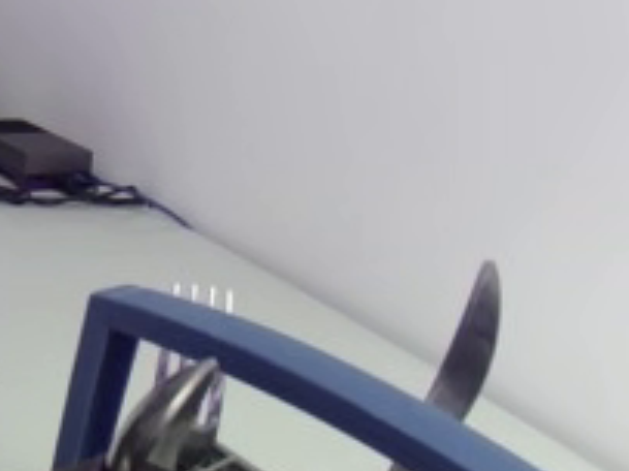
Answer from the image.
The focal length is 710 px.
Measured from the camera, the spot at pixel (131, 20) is 99.0 cm away.
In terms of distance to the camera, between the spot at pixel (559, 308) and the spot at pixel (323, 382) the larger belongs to the spot at pixel (559, 308).
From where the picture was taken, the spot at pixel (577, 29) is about 58.7 cm away.
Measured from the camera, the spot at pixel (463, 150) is 67.8 cm away.
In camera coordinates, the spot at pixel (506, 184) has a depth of 65.3 cm.
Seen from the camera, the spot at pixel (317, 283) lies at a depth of 81.1 cm.
